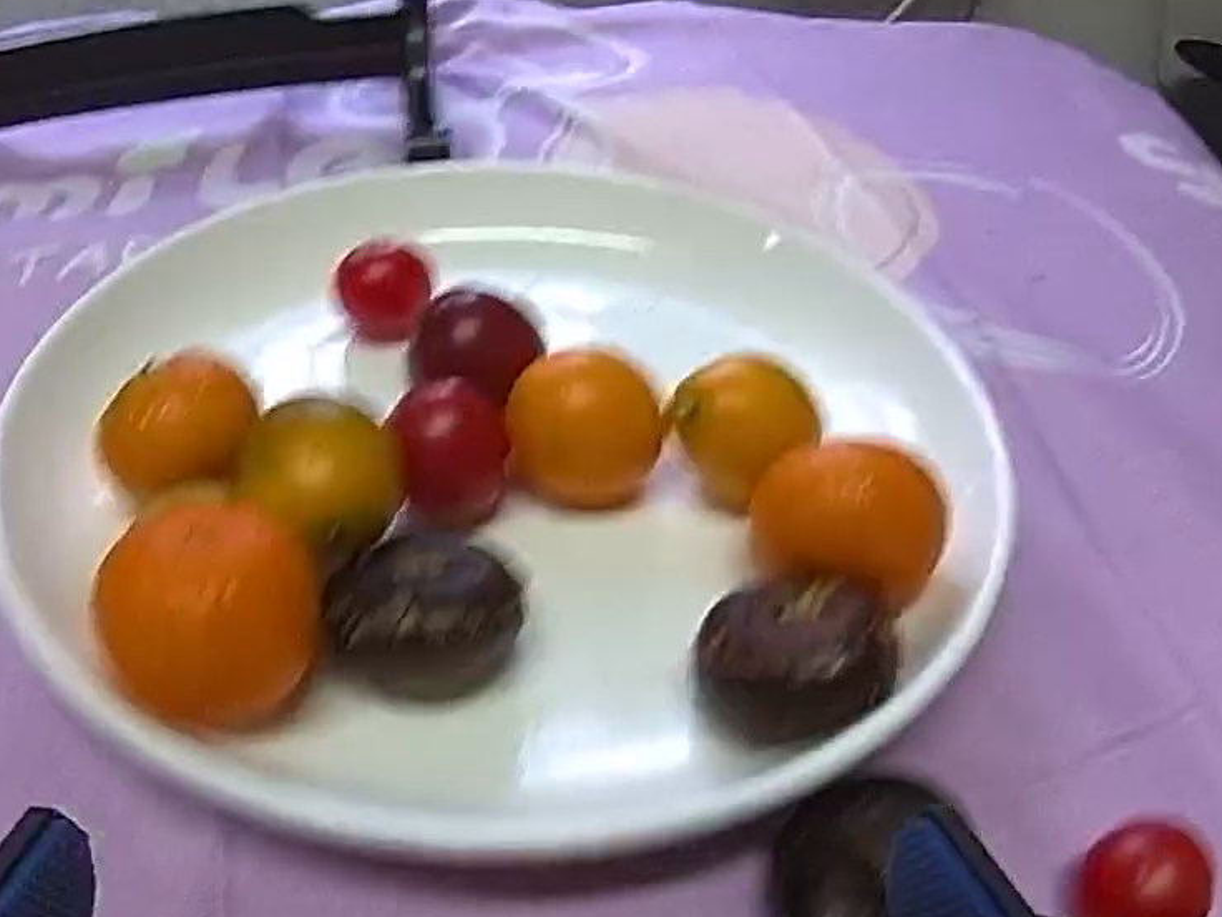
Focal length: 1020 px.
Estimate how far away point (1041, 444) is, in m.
0.277
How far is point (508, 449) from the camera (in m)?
0.243
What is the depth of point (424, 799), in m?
0.194
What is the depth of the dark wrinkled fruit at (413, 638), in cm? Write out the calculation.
Actual span ≈ 3.6 cm
Endpoints: (395, 695), (448, 535)
Span in pixels = sqrt((448 - 395)^2 + (695 - 535)^2) = 169 px
Distance from the camera = focal length * actual span / span in pixels = 1020 * 3.6 / 169 = 21.7 cm
